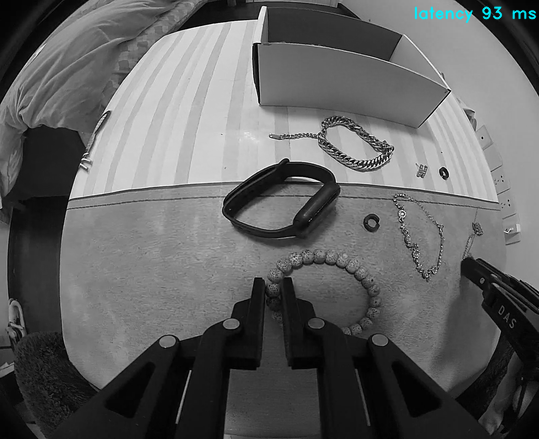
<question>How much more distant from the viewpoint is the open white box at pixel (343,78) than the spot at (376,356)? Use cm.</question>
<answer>7.2</answer>
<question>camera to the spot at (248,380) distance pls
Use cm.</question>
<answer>12.2</answer>
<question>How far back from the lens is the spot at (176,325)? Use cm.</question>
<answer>13.0</answer>
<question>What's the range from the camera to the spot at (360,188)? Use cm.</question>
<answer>15.3</answer>
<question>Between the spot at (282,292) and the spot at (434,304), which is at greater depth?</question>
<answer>spot at (434,304)</answer>
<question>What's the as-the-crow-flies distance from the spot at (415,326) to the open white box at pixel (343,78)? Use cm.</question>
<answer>21.5</answer>
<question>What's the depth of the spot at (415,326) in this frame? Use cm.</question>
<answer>12.8</answer>
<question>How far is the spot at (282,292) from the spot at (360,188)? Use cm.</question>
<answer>10.5</answer>
